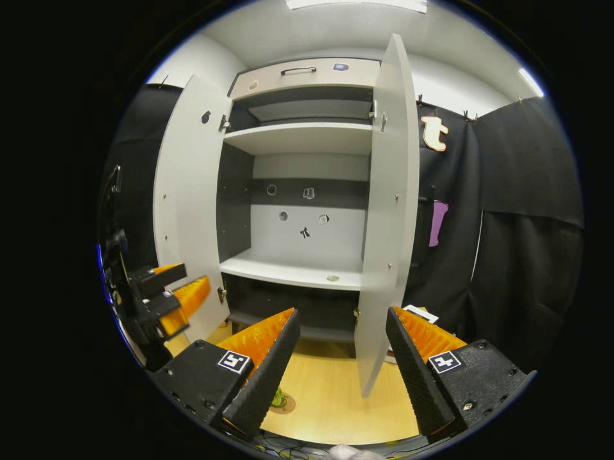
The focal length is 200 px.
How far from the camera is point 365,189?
0.69 metres

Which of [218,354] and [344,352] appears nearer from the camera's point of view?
[218,354]

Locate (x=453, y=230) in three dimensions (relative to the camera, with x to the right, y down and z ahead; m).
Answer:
(0.840, -0.018, 0.889)

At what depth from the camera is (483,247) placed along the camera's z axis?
2.605ft

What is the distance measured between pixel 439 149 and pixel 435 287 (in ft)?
3.21

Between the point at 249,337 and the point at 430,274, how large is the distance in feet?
3.87

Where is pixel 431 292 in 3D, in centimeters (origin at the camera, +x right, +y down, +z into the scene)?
(77.4, 44.6, 97.3)

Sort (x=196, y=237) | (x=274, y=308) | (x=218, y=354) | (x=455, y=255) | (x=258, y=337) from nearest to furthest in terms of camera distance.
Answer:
(x=218, y=354) < (x=258, y=337) < (x=196, y=237) < (x=274, y=308) < (x=455, y=255)

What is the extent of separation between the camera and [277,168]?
733 millimetres

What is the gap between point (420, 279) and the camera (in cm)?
97.8

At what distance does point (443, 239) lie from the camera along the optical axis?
914 mm

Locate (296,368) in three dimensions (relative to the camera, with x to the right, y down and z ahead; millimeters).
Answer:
(-63, 518, 482)

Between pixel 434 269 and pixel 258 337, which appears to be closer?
pixel 258 337

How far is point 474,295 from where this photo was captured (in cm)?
80.6

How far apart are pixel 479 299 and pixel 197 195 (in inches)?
60.01

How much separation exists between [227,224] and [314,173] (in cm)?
38.2

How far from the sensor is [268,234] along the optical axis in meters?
0.79

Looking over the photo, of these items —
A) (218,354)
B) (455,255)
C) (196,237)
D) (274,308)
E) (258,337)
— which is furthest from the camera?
(455,255)

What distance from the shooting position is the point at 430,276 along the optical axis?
96.2cm

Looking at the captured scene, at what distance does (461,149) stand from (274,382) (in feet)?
4.55

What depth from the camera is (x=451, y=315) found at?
3.085 ft

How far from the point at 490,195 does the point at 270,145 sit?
119.0 centimetres
